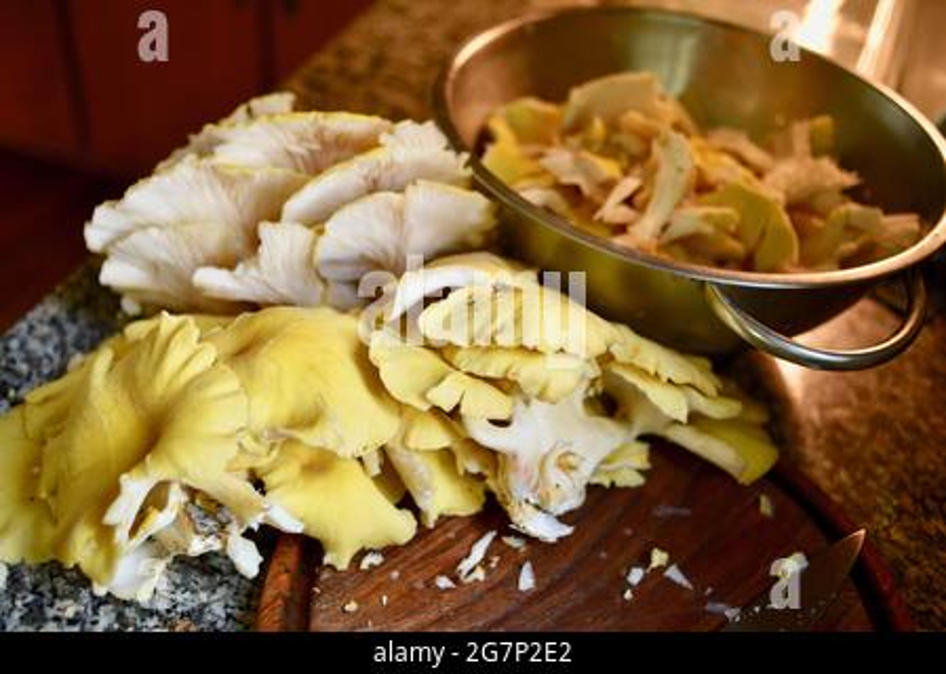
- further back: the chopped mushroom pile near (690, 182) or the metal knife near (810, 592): the chopped mushroom pile
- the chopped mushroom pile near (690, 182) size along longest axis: 198 millimetres
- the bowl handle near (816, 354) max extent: 78 millimetres
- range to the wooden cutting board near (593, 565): 564 millimetres
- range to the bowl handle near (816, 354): 543 millimetres
